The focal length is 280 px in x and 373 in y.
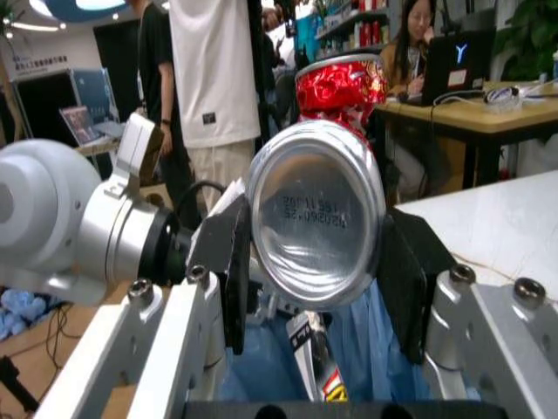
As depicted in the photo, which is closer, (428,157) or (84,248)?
(84,248)

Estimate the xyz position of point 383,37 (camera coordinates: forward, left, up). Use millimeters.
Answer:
(2591, -1010, 1217)

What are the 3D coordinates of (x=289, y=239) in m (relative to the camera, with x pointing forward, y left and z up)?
(0.130, -0.006, -0.010)

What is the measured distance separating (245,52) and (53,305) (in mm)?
1903

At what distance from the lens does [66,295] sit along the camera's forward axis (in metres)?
0.279

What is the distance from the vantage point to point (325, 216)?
123mm

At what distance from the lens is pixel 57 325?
1.745 m

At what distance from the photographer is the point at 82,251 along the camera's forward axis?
0.276 metres

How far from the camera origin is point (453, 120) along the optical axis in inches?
45.33

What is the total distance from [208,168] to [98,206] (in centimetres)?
80.9

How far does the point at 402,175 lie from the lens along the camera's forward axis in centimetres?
183.6

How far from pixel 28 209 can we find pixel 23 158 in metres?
0.041

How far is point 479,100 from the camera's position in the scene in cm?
134.2

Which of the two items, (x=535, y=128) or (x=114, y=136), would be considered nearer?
(x=535, y=128)

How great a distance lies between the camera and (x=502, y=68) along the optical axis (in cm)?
205.5

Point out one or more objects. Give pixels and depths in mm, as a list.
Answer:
- crushed red can (317,219): 125 mm

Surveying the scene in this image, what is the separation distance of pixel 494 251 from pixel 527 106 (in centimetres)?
107.6

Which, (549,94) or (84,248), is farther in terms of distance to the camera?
(549,94)
